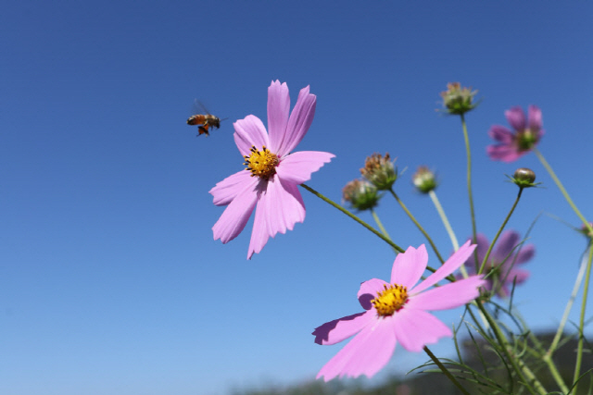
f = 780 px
Question: Give the depth of the magenta cosmos flower @ (x=270, y=171) relative to the camera. I need it in millimeters. Answer in a sentence.
Answer: It's roughly 313 mm from the lens.

Question: Give the depth of the spot at pixel (x=359, y=197) relative to the camera. I need it in millimeters. Answer in a sentence.
Answer: It's roughly 441 mm from the lens.

Question: Give the depth of the spot at pixel (x=364, y=334) relative to the camera. I need it in millimeters. Answer in a sentence.
Answer: It's roughly 268 mm from the lens.

Question: Give the depth of the spot at pixel (x=232, y=190) relative to the camera. I need it in millimeters. Answer in a sentence.
Answer: It's roughly 326 mm from the lens.

Question: Give the depth of the spot at pixel (x=281, y=209) relative to the camera. I need it in millimeters. Answer in a sentence.
Answer: It's roughly 293 mm from the lens.

Question: What's the as-the-crow-flies distance from the spot at pixel (x=359, y=197) to the spot at pixel (x=232, y=190)? I need it in millimeters. Tell me briefly.
Answer: approx 131 mm

Question: Tell me the distance between the magenta cosmos flower @ (x=270, y=171) and the spot at pixel (x=364, y=334). I need it in millimeters. Tell me briefly.
Answer: Around 80 mm, point to point.

